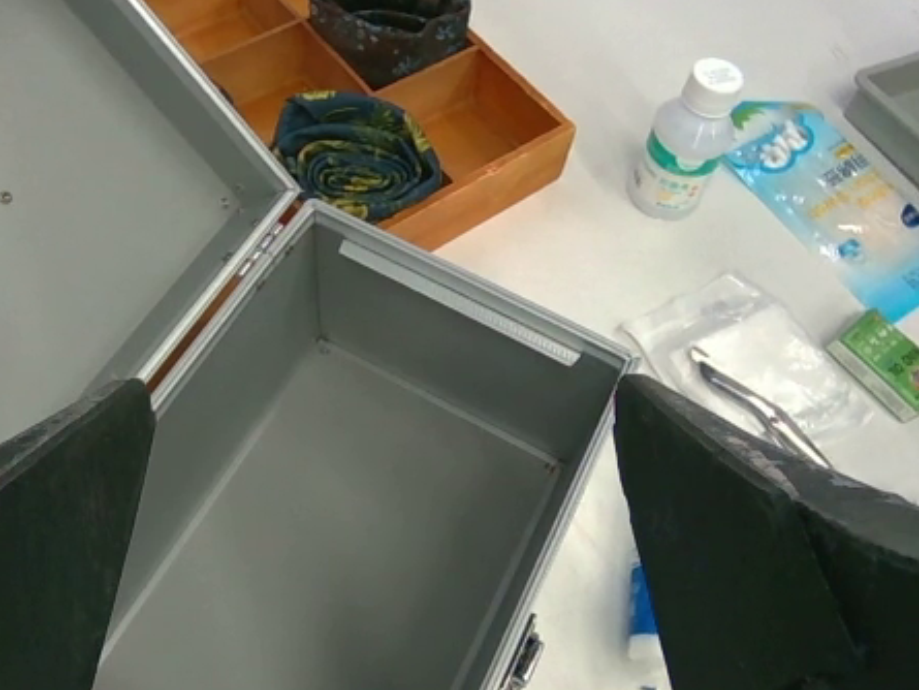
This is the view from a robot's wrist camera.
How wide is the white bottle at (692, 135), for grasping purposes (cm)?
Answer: Probably around 4.2 centimeters.
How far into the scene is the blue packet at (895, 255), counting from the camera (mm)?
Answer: Approximately 495 millimeters.
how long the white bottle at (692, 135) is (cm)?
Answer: Approximately 10.3 centimeters.
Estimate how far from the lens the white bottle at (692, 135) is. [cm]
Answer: I'd say 45.7 centimeters.
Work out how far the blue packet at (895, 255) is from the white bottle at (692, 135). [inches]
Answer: Just about 6.3 inches.
